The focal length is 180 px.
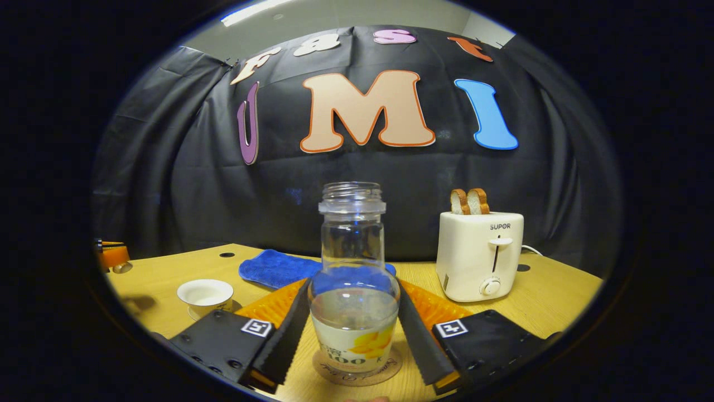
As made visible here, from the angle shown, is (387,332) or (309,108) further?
(309,108)

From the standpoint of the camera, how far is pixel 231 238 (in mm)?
621

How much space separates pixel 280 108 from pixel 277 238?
0.507 m

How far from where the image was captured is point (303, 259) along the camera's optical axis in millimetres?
422

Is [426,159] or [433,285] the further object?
[426,159]

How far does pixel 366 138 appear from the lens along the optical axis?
457 mm

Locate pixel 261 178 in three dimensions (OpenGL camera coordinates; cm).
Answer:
(-33.1, 10.4, -54.1)

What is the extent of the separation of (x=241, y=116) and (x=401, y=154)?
2.227 feet

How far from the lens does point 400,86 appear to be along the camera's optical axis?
42.2 cm

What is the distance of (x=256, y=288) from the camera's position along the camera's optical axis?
0.986ft

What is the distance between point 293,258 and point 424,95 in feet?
2.142

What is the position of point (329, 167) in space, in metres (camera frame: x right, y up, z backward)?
(-0.082, 0.122, -0.490)

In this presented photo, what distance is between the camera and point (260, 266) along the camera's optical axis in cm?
34.7

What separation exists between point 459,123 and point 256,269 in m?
0.682

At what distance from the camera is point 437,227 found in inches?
17.87

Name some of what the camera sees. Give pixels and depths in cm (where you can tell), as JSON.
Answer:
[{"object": "round coaster", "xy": [385, 371]}, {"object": "clear water bottle", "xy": [352, 312]}, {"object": "white toaster", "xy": [479, 257], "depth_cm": 21.3}]

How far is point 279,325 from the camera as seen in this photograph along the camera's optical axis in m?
0.068

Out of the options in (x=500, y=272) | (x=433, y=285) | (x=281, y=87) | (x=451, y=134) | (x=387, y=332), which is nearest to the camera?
(x=387, y=332)
